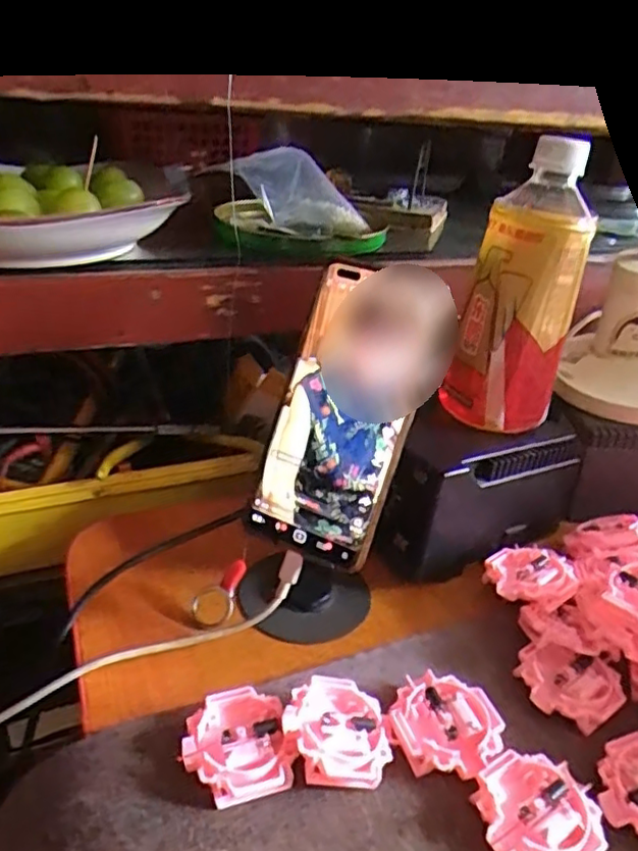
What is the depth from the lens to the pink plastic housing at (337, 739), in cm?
31.2
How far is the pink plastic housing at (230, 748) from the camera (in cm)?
30.4
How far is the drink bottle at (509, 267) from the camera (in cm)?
42.7
